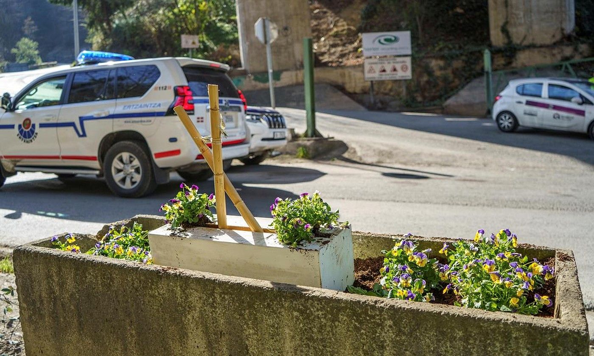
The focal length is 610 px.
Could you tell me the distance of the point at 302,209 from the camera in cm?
303

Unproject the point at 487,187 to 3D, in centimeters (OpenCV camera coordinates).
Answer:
(305, 15, 970)

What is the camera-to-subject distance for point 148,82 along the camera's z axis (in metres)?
8.73

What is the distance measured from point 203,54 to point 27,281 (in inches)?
1293

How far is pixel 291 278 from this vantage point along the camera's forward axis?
288 centimetres

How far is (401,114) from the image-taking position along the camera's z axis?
22562 millimetres

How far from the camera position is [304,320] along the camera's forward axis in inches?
96.7

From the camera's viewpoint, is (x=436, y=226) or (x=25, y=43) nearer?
(x=436, y=226)

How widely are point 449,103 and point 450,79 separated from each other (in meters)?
2.85

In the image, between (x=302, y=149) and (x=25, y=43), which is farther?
(x=25, y=43)

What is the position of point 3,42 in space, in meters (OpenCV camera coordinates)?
(-7.31, -3.38, 15.07)

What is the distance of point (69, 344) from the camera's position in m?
3.17

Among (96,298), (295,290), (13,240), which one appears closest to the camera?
(295,290)

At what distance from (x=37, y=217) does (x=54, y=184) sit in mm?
3394

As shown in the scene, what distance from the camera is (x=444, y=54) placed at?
25.7 meters

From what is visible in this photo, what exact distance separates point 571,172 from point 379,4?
2266 cm

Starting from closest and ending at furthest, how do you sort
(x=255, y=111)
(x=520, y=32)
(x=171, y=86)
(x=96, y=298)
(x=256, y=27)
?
(x=96, y=298) → (x=171, y=86) → (x=255, y=111) → (x=256, y=27) → (x=520, y=32)

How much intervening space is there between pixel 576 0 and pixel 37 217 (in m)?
26.1

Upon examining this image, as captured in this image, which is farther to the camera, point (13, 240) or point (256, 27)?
point (256, 27)

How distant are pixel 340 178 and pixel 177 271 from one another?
819cm

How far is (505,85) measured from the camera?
2261cm

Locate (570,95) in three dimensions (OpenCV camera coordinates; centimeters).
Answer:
(696, -209, 1540)

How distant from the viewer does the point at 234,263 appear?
3.02 m
